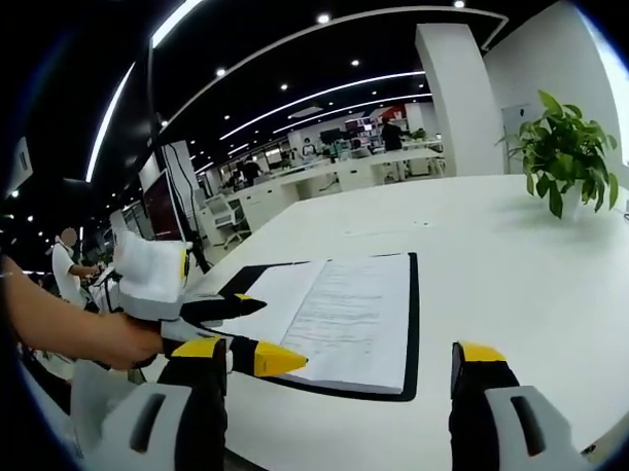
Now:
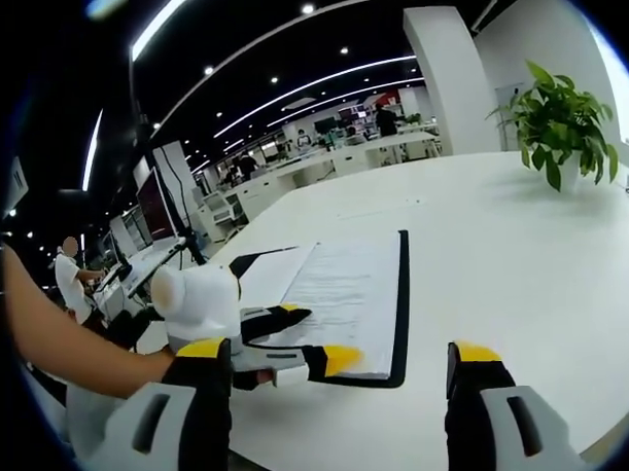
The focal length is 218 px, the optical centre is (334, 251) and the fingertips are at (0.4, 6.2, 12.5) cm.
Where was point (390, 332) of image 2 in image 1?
[402, 350]
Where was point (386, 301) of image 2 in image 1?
[398, 321]
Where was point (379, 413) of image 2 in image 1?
[390, 425]
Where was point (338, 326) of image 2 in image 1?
[353, 344]
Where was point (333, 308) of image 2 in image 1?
[348, 326]
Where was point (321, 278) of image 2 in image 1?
[335, 295]
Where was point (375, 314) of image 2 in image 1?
[388, 333]
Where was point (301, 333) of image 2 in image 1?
[316, 350]
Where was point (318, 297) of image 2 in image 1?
[333, 315]
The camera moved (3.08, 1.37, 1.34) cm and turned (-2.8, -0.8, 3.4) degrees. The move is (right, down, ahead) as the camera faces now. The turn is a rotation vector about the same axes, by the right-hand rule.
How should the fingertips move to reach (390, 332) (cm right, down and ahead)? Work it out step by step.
Match in image 1: (402, 350)
Lens distortion: too large to triangulate
Depth ≈ 22.8 cm
Right of the camera ≈ 6.3 cm
Down from the camera ≈ 9.2 cm
From the fingertips = (right, down, depth) − fingertips = (6.3, 9.2, 22.8) − (0.4, 6.2, 12.5) = (5.9, 3.0, 10.3) cm
Between the fingers? no
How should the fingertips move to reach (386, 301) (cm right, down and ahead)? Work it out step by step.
Match in image 1: (398, 321)
Lens distortion: too large to triangulate
Depth ≈ 27.2 cm
Right of the camera ≈ 6.7 cm
Down from the camera ≈ 6.6 cm
From the fingertips = (right, down, depth) − fingertips = (6.7, 6.6, 27.2) − (0.4, 6.2, 12.5) = (6.3, 0.4, 14.7) cm
Between the fingers? no
